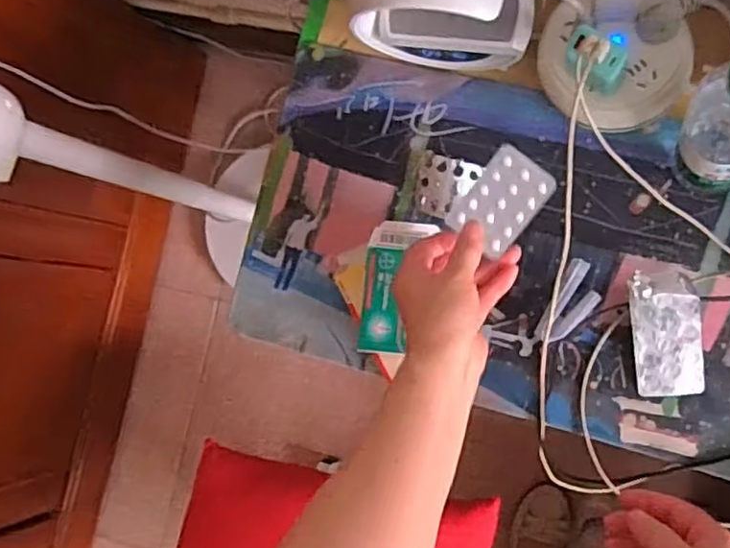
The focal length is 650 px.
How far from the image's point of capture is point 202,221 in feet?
4.540

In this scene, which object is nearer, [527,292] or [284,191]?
[527,292]

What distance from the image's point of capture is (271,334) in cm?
67.3

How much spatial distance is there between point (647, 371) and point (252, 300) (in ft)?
1.273

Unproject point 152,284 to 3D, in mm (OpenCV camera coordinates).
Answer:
(-417, 22, 1415)

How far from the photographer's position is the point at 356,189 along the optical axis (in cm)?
64.3

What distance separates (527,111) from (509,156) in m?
0.096

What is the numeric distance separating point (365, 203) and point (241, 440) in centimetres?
94.2

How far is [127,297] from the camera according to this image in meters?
1.361

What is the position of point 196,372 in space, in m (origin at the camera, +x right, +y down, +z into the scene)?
(-0.334, 0.204, 1.418)

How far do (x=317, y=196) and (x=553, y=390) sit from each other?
0.294 meters

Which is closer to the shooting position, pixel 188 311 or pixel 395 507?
pixel 395 507

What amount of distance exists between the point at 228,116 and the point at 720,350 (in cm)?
113.8

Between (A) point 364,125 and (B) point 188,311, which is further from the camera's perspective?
(B) point 188,311

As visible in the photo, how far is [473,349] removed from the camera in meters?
0.440

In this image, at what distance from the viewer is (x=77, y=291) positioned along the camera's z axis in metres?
1.259

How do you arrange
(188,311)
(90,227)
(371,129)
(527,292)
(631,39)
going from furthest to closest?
(188,311) → (90,227) → (371,129) → (527,292) → (631,39)

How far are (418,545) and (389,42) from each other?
402 millimetres

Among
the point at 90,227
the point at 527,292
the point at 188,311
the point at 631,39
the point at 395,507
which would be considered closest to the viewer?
the point at 395,507

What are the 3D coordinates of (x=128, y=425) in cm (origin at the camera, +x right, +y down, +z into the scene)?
(-46.7, 31.0, 143.0)

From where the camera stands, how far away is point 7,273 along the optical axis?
114.7 centimetres

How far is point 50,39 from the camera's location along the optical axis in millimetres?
1229

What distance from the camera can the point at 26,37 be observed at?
1.204m
